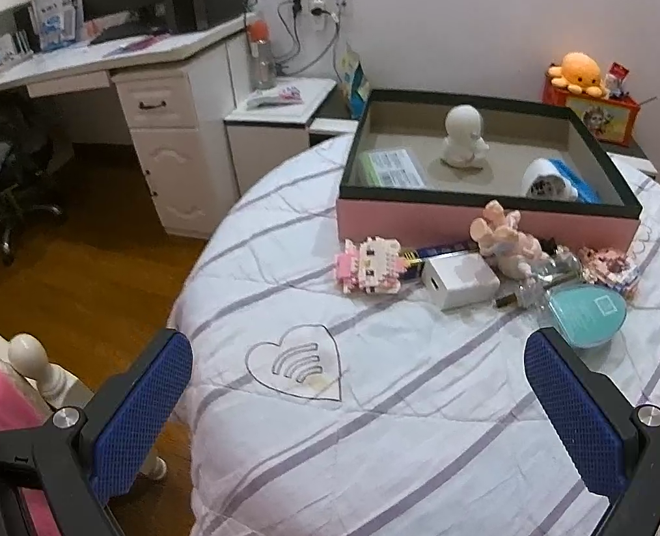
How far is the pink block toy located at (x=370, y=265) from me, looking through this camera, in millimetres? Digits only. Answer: 302
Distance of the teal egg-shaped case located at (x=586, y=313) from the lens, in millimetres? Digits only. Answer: 245
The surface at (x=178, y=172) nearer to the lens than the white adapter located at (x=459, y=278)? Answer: No.
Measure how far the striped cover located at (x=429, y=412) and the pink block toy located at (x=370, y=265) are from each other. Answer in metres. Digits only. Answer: 0.119
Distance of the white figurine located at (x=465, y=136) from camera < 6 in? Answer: No.
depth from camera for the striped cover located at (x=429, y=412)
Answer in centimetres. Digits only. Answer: 23.7
